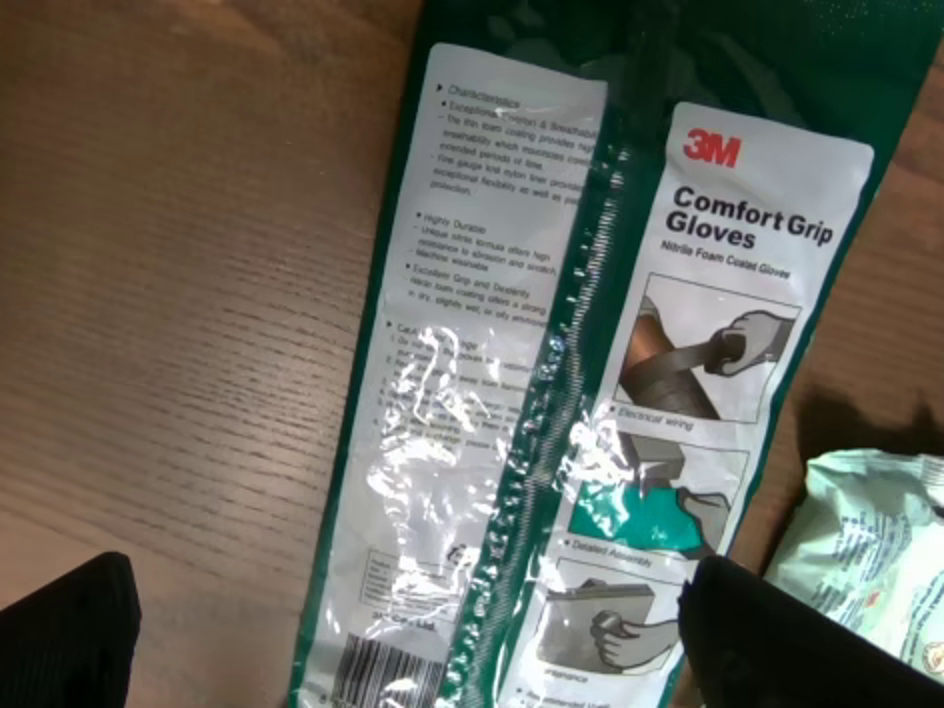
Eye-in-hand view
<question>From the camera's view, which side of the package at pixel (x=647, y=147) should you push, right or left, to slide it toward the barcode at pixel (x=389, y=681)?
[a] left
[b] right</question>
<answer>[b] right</answer>
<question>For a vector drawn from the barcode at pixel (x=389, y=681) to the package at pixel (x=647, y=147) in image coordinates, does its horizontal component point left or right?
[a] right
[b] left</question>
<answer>[a] right</answer>
